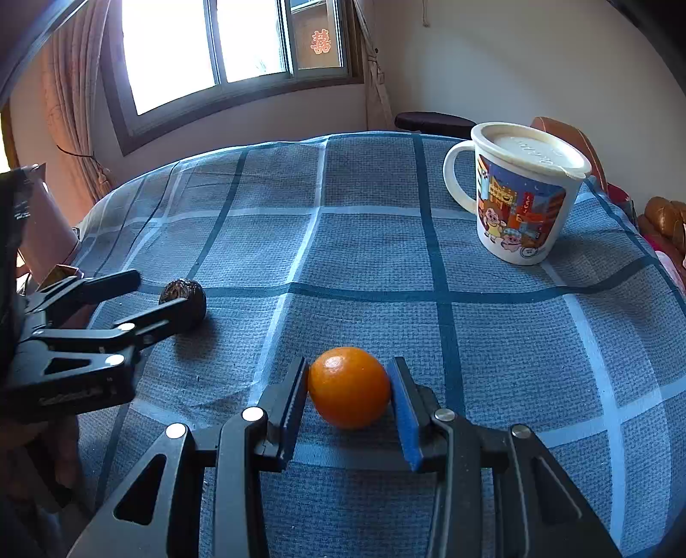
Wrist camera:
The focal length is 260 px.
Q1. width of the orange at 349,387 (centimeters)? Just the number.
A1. 3.3

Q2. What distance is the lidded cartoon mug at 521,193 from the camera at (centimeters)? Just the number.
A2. 13.5

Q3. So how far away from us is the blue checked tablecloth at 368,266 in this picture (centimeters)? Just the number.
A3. 19.2

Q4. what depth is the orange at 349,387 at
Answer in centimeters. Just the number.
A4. 9.9

